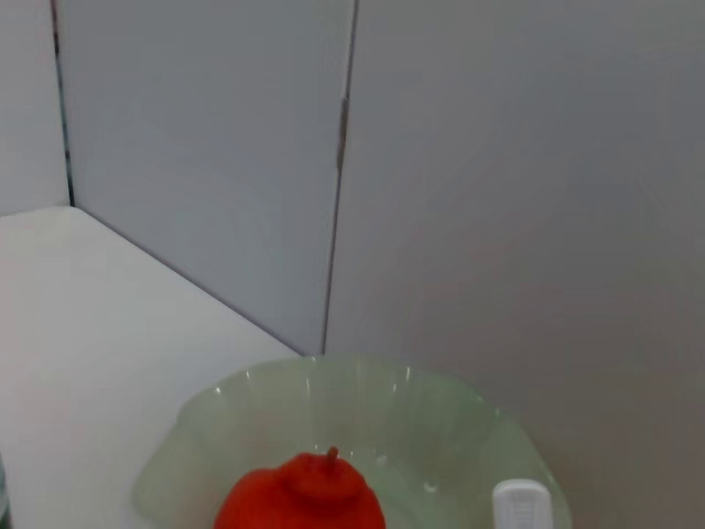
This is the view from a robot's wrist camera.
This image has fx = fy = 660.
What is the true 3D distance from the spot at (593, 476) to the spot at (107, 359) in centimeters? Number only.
35.1
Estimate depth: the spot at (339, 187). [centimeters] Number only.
45.8
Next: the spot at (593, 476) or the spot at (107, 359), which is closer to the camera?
spot at (593, 476)
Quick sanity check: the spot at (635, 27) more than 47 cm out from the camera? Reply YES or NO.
NO.
